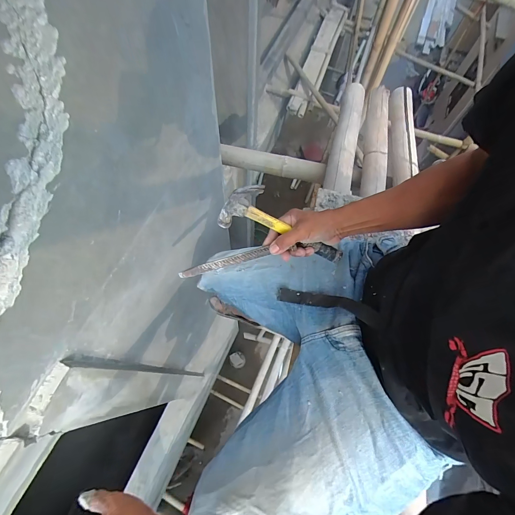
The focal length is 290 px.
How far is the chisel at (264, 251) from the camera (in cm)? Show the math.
Edges: (179, 272), (341, 253)
Physical size ≈ 28.6 cm
Size in the image = √((341 − 179)² + (272 − 253)²) = 163 px
Depth = focal length × physical size / size in the image = 290 × 28.6 / 163 = 50.9 cm
